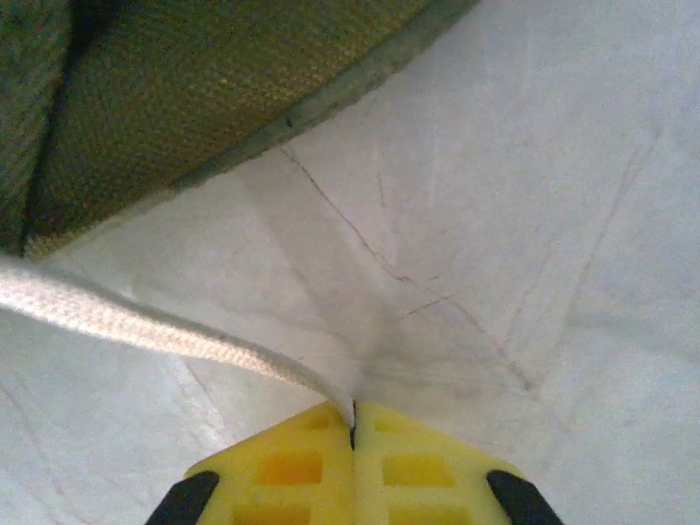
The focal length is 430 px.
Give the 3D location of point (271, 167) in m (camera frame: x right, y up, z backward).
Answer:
(-0.015, 0.020, -0.089)

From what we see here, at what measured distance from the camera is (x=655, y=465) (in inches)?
3.69

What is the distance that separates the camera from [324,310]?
93 millimetres

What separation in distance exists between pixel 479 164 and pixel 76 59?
0.07 m

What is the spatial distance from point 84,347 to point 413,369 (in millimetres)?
74

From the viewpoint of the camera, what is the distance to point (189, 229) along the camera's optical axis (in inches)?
3.60

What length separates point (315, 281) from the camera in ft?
0.30

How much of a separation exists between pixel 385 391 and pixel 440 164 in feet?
0.16

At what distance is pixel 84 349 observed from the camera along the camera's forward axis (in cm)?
9.6

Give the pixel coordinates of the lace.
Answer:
[142,319]

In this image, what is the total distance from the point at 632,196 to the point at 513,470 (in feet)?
0.20

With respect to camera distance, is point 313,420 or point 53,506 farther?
point 53,506

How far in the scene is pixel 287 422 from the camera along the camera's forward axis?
80mm

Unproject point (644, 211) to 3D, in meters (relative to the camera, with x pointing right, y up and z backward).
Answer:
(0.061, 0.011, -0.087)

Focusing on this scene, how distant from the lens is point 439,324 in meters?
0.09

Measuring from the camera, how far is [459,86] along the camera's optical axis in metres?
0.09
